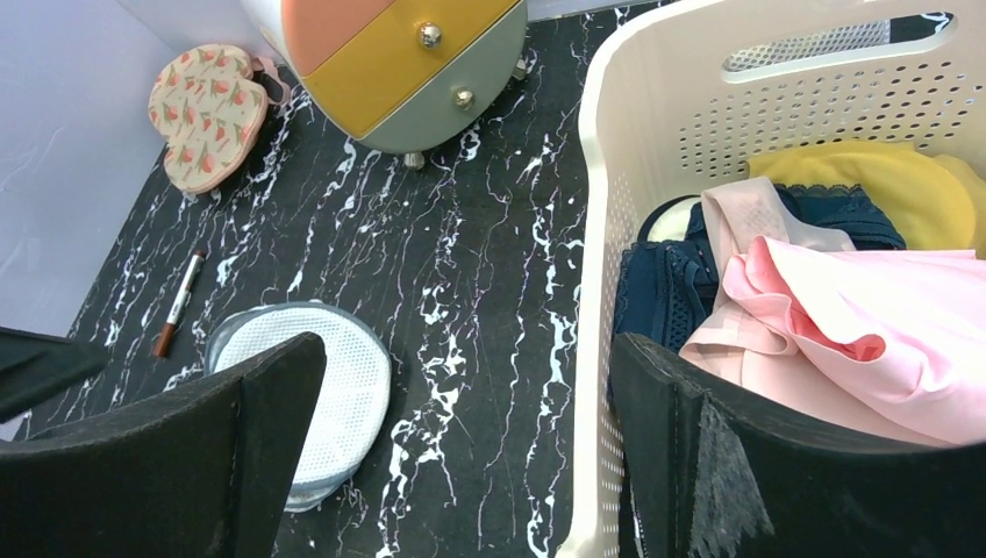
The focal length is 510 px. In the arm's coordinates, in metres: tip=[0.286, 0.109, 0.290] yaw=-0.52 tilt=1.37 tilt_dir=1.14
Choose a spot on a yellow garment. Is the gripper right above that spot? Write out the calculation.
Yellow garment: pixel (926, 191)
Going straight down, the gripper lands at: (616, 463)
Offset right in the image ~ 0.223 m
Offset up in the image ~ 0.142 m
Image right, in the arm's axes = (cos(yaw), sin(yaw)) = (cos(-0.52), sin(-0.52)) = (0.868, -0.497)
Image up, in the arm's axes = (-sin(yaw), cos(yaw)) = (0.497, 0.868)
Move = offset right * image right + offset up * image up = 0.223 * (0.868, -0.497) + 0.142 * (0.497, 0.868) = (0.264, 0.012) m
Target = tip + move = (0.286, 0.109) + (0.264, 0.012) = (0.550, 0.121) m
Distance to move = sqrt(0.264**2 + 0.012**2) = 0.264 m
Lined up (within 0.02 m)? 0.264 >= 0.02, so no
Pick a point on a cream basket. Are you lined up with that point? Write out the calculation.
Cream basket: pixel (679, 116)
Going straight down, the gripper lands at: (616, 463)
Offset right in the image ~ 0.087 m
Offset up in the image ~ 0.206 m
Image right, in the arm's axes = (cos(yaw), sin(yaw)) = (cos(-0.52), sin(-0.52)) = (0.868, -0.497)
Image up, in the arm's axes = (-sin(yaw), cos(yaw)) = (0.497, 0.868)
Move = offset right * image right + offset up * image up = 0.087 * (0.868, -0.497) + 0.206 * (0.497, 0.868) = (0.178, 0.136) m
Target = tip + move = (0.286, 0.109) + (0.178, 0.136) = (0.464, 0.245) m
Distance to move = sqrt(0.178**2 + 0.136**2) = 0.224 m
Lined up (within 0.02 m)? 0.224 >= 0.02, so no
